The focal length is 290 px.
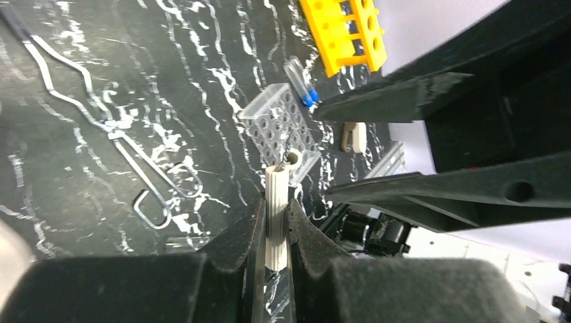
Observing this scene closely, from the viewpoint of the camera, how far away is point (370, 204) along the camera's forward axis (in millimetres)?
152

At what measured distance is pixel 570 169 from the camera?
0.10 m

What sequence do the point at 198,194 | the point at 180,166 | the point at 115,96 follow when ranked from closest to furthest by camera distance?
the point at 115,96 → the point at 180,166 → the point at 198,194

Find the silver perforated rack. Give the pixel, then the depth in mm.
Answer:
(279, 124), 436 mm

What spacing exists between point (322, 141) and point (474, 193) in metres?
0.41

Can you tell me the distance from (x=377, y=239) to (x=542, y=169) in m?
0.43

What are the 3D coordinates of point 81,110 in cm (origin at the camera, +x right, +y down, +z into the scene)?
(-18.1, -4.9, 26.2)

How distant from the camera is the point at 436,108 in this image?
16.6cm

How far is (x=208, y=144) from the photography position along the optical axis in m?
0.36

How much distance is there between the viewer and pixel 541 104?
0.412 ft

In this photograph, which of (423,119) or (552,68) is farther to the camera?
(423,119)

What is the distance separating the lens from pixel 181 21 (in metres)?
0.32

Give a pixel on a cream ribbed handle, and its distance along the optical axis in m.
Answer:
(278,202), 0.129 m

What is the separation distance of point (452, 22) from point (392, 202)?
0.54 metres

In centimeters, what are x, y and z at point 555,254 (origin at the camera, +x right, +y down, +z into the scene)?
(61.7, 20.1, 64.6)

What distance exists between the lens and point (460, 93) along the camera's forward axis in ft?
0.49

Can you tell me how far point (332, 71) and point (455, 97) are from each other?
1.192ft

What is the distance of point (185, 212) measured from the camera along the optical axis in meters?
0.35

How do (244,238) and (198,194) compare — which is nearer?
(244,238)
